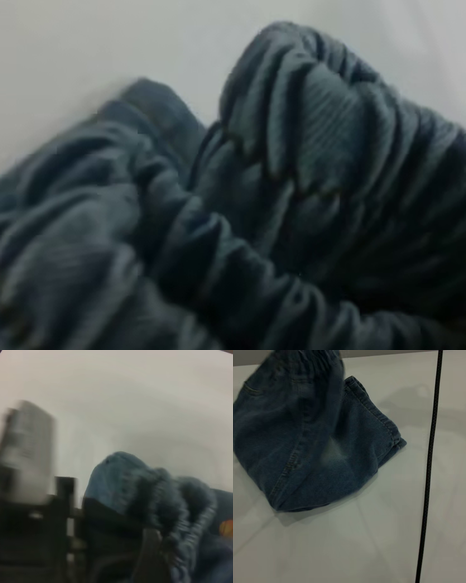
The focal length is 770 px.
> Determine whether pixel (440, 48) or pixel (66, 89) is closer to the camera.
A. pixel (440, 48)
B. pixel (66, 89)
B
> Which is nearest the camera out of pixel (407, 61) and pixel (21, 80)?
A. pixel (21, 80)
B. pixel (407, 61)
A
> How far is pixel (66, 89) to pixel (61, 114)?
0.5 inches.
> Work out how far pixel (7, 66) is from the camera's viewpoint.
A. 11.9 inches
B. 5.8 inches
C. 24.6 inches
A
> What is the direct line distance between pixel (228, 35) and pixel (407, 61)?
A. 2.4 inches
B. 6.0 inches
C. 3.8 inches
C
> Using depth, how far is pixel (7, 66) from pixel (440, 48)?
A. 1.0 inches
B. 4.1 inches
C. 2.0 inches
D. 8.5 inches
D
